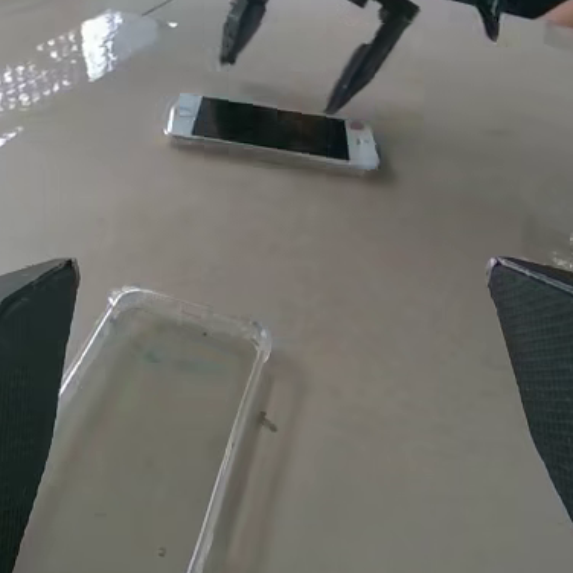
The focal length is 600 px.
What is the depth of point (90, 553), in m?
0.156
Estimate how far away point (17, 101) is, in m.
0.338
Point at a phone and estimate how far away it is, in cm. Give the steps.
Pixel: (272, 131)
Opposite edges: (168, 116), (379, 151)
Span in the image = sqrt((379 - 168)^2 + (151 - 116)^2) = 214 px
Physical span: about 11.9 cm
Distance = focal length * physical span / span in the image = 600 * 11.9 / 214 = 33.4 cm
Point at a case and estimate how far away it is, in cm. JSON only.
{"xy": [145, 441], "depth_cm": 18.5}
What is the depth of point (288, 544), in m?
0.165
